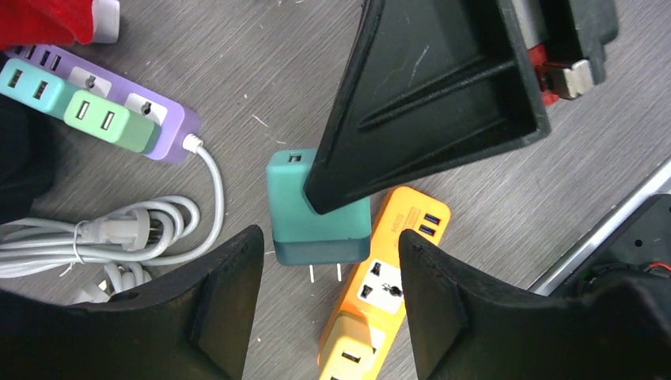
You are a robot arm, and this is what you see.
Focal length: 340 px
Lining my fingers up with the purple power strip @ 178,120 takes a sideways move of 120 mm to the left.
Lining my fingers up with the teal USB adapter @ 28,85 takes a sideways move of 198 mm to the left.
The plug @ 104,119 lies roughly 177 mm from the fingertips.
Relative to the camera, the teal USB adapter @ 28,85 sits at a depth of 221 mm.
